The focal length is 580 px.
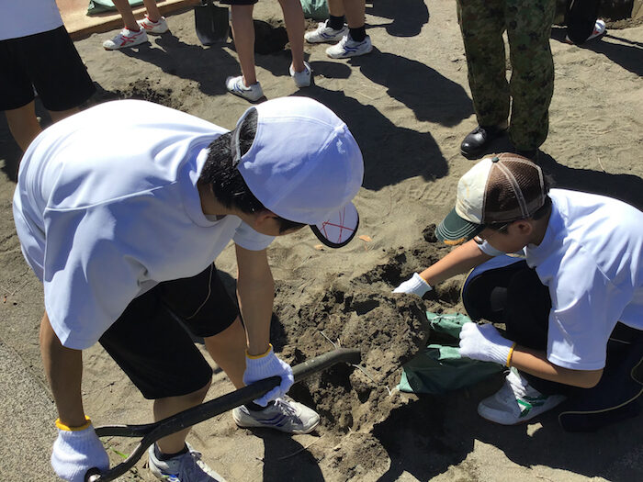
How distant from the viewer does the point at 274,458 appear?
2.31 metres

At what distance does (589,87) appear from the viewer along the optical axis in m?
4.03

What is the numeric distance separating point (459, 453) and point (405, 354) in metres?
0.43

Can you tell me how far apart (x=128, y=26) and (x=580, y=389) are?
4.61 metres

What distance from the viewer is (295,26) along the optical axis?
13.5 ft

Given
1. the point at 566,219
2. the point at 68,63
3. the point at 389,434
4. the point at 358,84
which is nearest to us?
the point at 566,219

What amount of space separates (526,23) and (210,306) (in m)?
2.25

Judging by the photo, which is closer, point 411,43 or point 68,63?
point 68,63

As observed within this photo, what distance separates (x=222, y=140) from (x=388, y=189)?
216 cm

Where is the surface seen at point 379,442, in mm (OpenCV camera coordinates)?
(229, 791, 2279)

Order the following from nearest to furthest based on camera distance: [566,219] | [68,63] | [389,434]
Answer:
[566,219] < [389,434] < [68,63]

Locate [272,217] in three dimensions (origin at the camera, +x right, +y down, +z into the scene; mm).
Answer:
(-115, -56, 1355)

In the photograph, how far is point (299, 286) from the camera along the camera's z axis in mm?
2918

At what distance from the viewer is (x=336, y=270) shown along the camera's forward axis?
2.98m

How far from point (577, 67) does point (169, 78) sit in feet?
10.3

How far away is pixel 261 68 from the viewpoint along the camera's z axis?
4.76 meters

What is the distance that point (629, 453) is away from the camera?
216 centimetres

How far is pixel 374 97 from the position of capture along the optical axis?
14.0ft

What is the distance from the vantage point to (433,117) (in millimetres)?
4004

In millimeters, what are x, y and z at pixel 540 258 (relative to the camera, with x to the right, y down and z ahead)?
(750, 60, 1983)

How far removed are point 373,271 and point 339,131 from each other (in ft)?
5.38

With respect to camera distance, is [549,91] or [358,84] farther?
[358,84]
